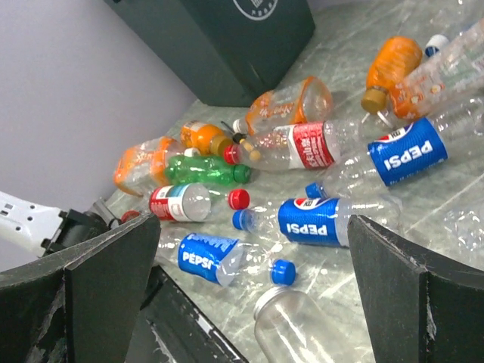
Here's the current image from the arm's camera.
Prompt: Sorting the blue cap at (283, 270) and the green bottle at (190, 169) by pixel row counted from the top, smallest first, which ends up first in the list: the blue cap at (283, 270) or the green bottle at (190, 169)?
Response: the green bottle

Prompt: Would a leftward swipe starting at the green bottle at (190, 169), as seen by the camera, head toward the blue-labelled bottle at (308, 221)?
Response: no

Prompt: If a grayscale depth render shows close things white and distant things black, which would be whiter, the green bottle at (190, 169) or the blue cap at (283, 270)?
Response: the blue cap

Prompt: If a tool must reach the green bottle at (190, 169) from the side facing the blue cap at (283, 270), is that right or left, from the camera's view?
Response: right

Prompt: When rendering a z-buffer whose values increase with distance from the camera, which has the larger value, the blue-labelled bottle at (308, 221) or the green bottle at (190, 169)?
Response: the green bottle

